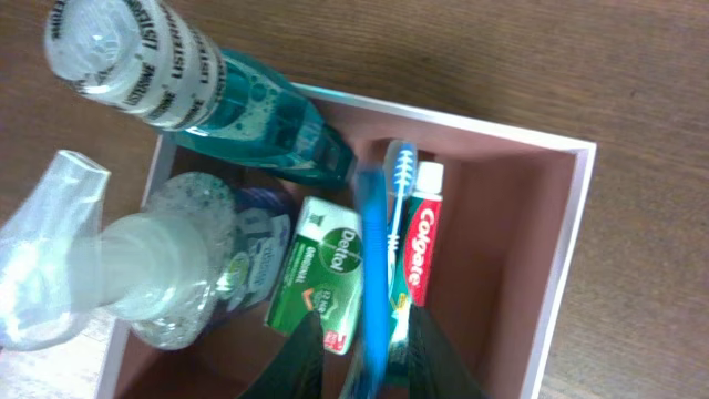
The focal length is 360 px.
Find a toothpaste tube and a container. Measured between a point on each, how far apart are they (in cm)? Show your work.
Toothpaste tube: at (414, 256), depth ≈ 21.8 cm
Container: at (503, 193), depth ≈ 23.2 cm
Gap in the image plane ≈ 7.1 cm
Depth gap = 23.2 - 21.8 = 1.4 cm
Total distance = sqrt(gap in the image plane^2 + depth gap^2) = sqrt(7.1^2 + 1.4^2) = 7.2 cm
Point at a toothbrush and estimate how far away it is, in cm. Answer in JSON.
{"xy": [400, 161], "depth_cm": 22.1}
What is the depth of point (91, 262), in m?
0.10
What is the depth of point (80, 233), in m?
0.10
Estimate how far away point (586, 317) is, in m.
0.22
